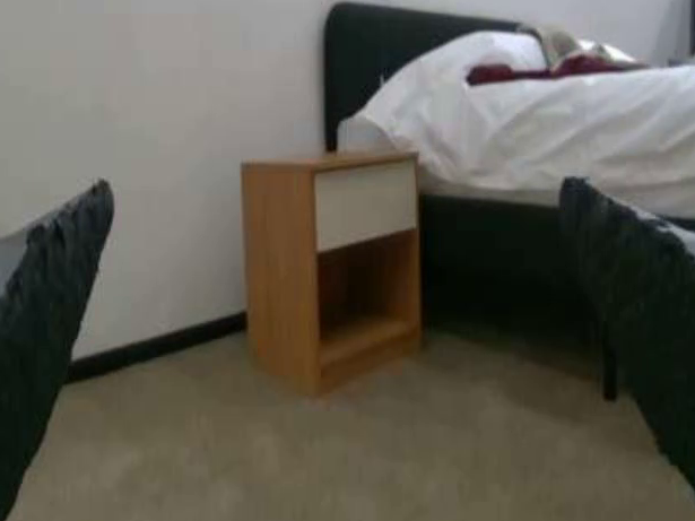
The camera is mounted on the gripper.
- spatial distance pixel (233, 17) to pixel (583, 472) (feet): 4
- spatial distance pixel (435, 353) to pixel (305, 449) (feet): 2
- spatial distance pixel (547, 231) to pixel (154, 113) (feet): 4
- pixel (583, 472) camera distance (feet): 4
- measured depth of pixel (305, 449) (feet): 4
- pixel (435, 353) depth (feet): 5
